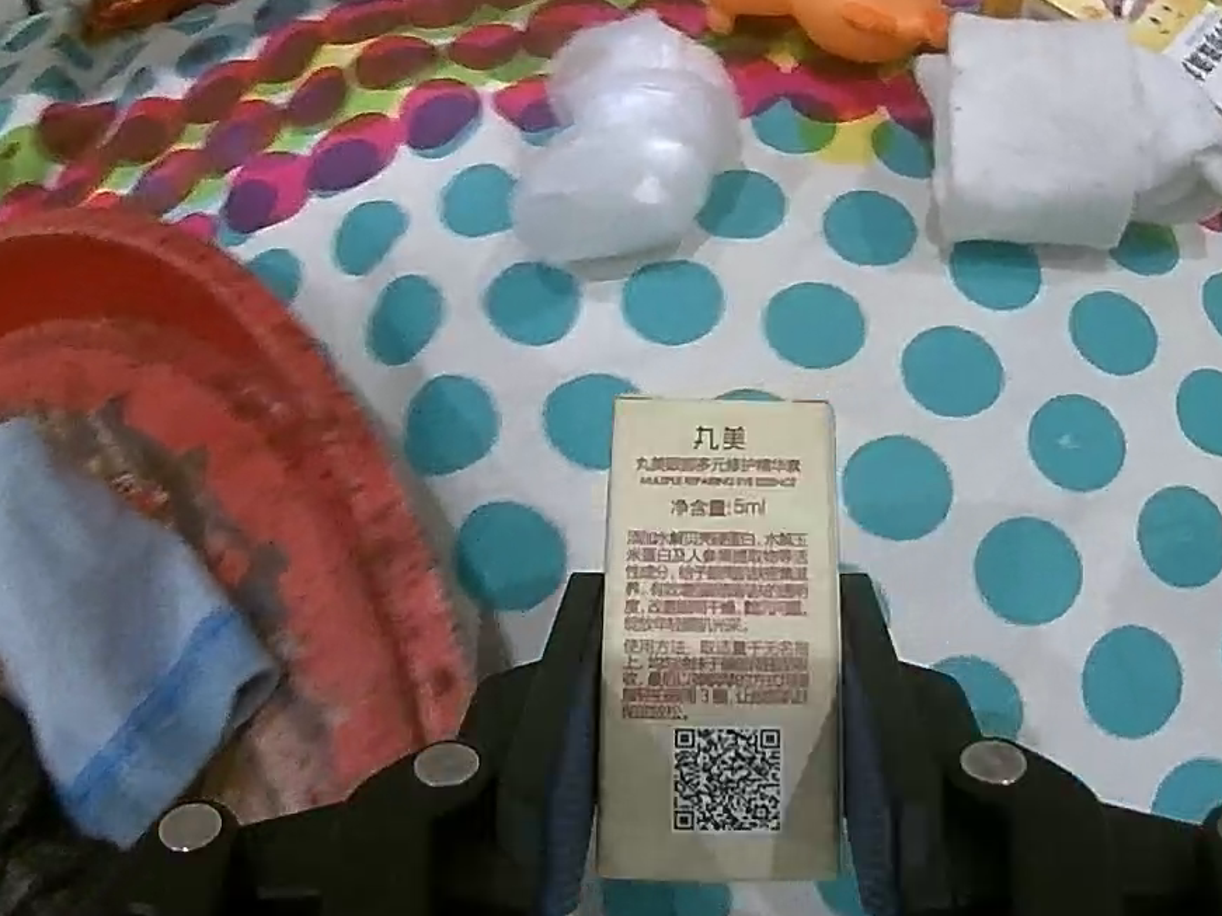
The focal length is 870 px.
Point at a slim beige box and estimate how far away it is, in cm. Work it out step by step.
Pixel: (720, 658)
Endpoints: (603, 638), (838, 638)
Apparent size = 838 - 603 = 235 px
True size ≈ 2.8 cm
Depth = focal length · true size / apparent size = 870 · 2.8 / 235 = 10.4 cm
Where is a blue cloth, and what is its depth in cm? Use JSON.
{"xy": [119, 645], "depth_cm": 14.6}
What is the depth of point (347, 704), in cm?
16.3
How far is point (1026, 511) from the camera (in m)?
0.183
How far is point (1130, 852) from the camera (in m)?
0.065
